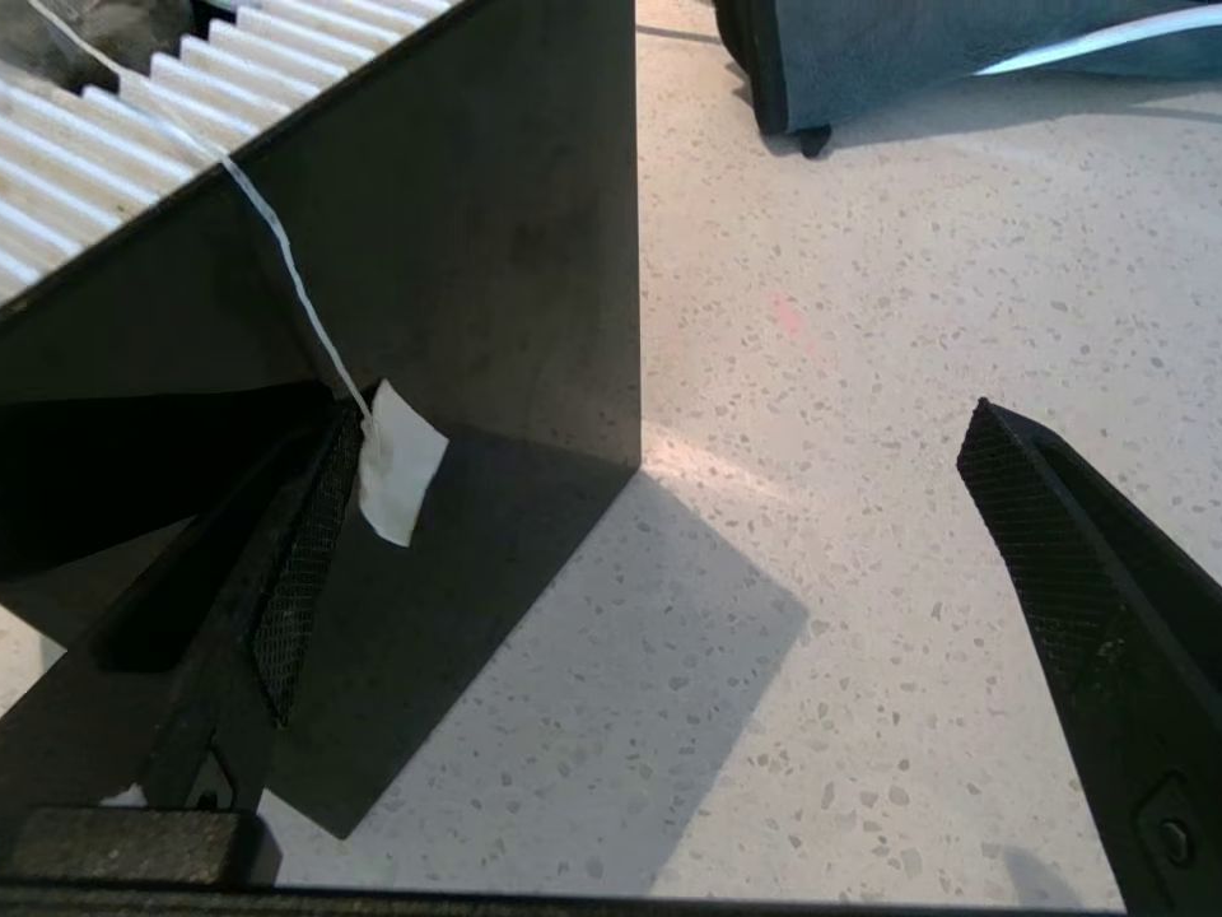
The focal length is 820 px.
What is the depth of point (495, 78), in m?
0.125
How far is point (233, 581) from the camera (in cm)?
8.4
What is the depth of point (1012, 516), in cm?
10.7
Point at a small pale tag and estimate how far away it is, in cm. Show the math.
Location: (401, 450)
Edge pixels: (370, 525), (414, 412)
Span in the image = √((414 - 370)² + (525 - 412)²) = 121 px
True span ≈ 2.1 cm
Distance = focal length × true span / span in the image = 820 × 2.1 / 121 = 14.2 cm
